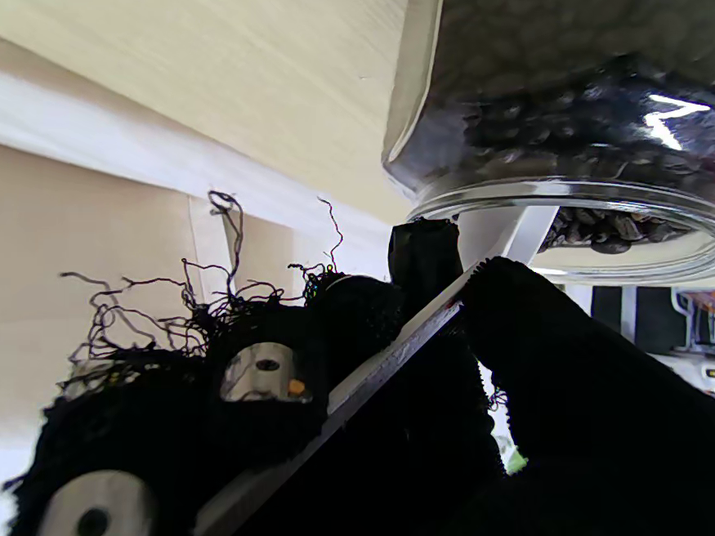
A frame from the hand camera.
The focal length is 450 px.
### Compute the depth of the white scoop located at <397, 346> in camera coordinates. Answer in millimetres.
89 millimetres from the camera.

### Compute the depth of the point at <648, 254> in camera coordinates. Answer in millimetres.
153 millimetres from the camera.

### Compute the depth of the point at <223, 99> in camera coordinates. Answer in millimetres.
363 millimetres from the camera.

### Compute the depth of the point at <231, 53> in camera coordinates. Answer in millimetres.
299 millimetres from the camera.

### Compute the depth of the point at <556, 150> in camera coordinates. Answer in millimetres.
108 millimetres from the camera.

